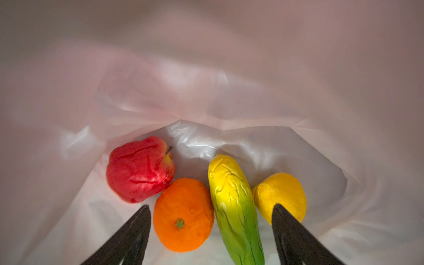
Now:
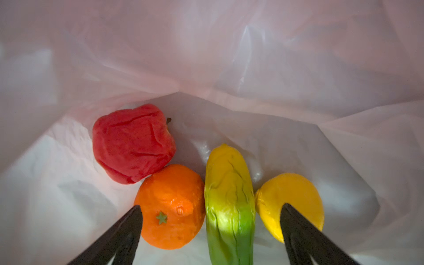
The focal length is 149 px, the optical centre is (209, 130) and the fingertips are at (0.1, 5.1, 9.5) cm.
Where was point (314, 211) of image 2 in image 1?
[299, 203]
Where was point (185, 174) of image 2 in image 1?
[191, 184]
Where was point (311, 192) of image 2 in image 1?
[296, 187]
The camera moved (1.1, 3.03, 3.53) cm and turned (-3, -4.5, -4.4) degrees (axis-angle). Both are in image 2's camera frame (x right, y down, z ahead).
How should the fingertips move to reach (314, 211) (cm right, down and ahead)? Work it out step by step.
Same point in image 1: (299, 203)
Lens distortion: small
Without the rotation = (299, 203) rotated by (3, 4.5, 4.4) degrees = (307, 204)
Shift in x = 307 - 314 = -7 px, too small to triangulate
Estimated depth ≈ 12.0 cm
Right of the camera ≈ 8.5 cm
Down from the camera ≈ 6.1 cm
Offset = (right, down, depth) - fingertips = (8.5, 6.1, 12.0) - (0.1, 5.1, 9.5) = (8.4, 1.0, 2.5) cm
Would closing now pinch that exact spot? no
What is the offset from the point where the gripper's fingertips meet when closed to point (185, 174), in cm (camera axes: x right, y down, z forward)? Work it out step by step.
Same point in image 1: (191, 184)
Lens distortion: small, but non-square pixels can throw off triangulation
Estimated depth ≈ 13.6 cm
Right of the camera ≈ -2.2 cm
Down from the camera ≈ 3.8 cm
Offset = (right, down, depth) - fingertips = (-2.2, 3.8, 13.6) - (0.1, 5.1, 9.5) = (-2.3, -1.3, 4.1) cm
Would closing now pinch that exact spot? no
